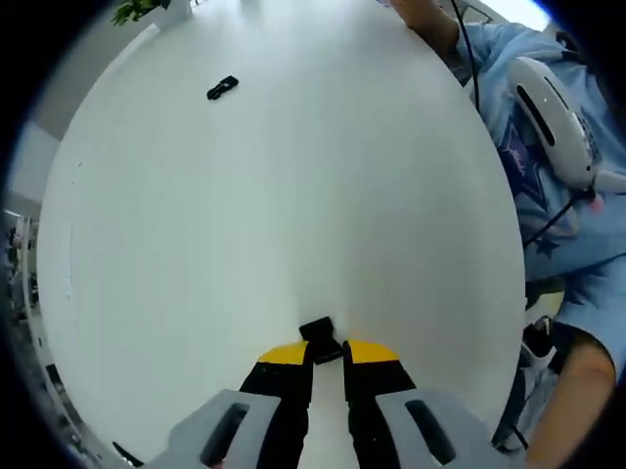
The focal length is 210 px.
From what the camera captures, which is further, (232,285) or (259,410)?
(232,285)

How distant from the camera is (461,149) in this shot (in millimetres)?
148

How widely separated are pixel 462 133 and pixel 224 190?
227 millimetres

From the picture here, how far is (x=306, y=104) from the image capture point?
0.15m

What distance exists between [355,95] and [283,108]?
67 mm

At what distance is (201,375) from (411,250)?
0.633 ft

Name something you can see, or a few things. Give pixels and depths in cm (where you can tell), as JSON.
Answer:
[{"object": "white table", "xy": [292, 195], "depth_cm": 14.0}, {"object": "light blue shirt", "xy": [599, 232]}]

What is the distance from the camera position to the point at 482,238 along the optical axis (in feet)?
0.46

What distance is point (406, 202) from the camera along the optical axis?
141 mm

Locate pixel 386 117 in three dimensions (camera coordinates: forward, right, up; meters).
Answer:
(0.149, 0.056, 0.112)

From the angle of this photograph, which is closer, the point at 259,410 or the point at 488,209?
the point at 259,410

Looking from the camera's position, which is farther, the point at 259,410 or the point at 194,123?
the point at 194,123

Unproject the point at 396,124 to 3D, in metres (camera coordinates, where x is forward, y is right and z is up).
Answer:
(0.148, 0.064, 0.105)

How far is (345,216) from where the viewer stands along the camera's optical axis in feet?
0.46

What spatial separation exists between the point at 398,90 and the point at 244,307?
0.783 feet

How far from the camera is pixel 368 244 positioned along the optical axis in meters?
0.14

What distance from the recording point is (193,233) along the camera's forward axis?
136 millimetres

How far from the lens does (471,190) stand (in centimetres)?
14.3
